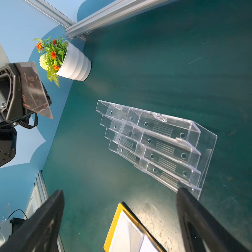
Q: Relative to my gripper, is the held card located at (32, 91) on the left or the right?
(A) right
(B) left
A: (B) left
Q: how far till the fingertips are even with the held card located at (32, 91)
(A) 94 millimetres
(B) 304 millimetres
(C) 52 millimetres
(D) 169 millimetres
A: (A) 94 millimetres
